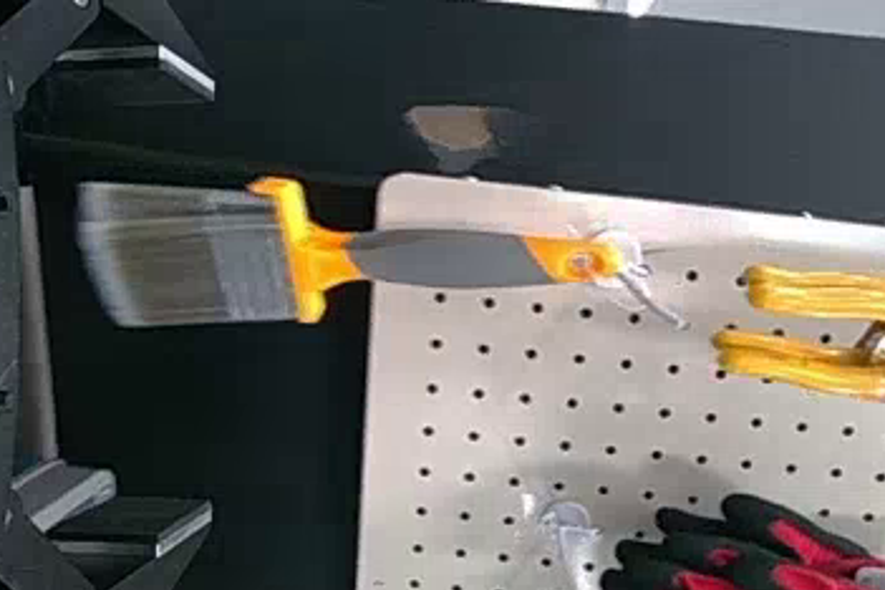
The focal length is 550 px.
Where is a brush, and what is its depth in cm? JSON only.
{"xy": [202, 255], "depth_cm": 21.8}
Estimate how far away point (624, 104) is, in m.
0.338
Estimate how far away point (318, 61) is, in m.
0.341
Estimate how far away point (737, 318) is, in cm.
32.5
